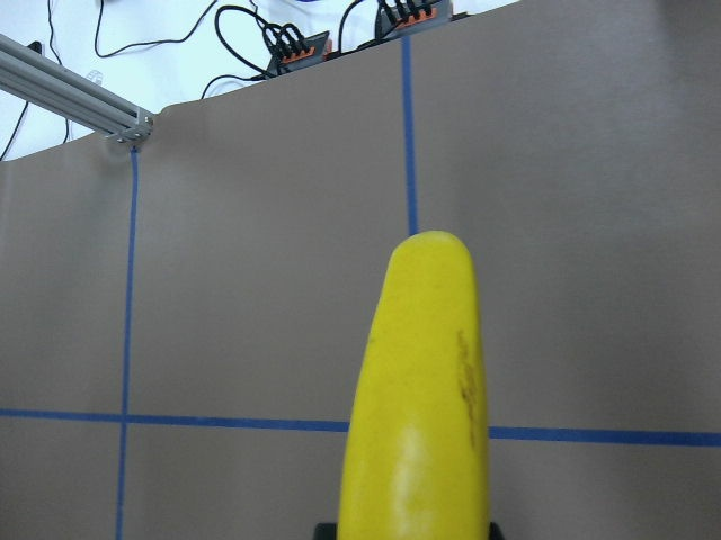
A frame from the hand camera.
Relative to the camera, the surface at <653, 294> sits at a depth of 40.9 centimeters.
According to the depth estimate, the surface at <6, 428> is 75.2 centimeters from the camera.
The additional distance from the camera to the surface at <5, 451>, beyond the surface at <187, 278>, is 10.7 centimeters.
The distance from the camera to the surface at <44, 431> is 71.2 centimeters.
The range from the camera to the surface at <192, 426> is 59.7 centimeters.
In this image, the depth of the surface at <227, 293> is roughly 60.5 centimeters.
